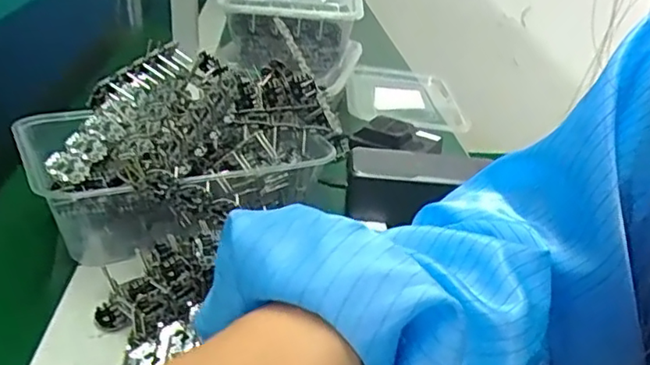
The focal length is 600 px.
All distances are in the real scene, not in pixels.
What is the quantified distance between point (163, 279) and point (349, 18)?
34.4 cm

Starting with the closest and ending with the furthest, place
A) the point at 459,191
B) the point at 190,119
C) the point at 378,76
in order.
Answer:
the point at 459,191 → the point at 190,119 → the point at 378,76

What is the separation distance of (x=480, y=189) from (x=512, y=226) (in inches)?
2.76

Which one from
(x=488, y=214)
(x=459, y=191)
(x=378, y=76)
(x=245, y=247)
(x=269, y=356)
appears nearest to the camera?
(x=269, y=356)

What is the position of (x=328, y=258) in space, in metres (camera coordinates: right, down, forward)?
(0.001, 0.021, 0.163)

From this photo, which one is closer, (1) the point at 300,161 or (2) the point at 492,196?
(2) the point at 492,196

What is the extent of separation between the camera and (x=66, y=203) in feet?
1.310

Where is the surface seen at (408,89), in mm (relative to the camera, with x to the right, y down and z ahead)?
(117, -130, 835)

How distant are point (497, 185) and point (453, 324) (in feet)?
0.615

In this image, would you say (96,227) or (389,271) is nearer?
(389,271)

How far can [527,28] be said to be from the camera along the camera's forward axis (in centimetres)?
206.7

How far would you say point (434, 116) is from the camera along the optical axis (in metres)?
0.737

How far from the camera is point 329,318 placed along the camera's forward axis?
155mm

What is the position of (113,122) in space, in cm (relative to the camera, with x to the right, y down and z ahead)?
(-14.5, -4.1, 43.1)

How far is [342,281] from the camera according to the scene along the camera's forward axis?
0.157 metres

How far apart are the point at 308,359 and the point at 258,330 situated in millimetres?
17

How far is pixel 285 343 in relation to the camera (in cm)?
14.8

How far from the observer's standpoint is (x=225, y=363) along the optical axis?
143 mm

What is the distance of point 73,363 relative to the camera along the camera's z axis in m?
0.351

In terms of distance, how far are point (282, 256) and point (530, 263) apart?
4.99 inches

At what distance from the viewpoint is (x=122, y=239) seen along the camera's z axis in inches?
17.00

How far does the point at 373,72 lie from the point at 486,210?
1.946 ft

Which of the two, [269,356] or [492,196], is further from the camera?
[492,196]
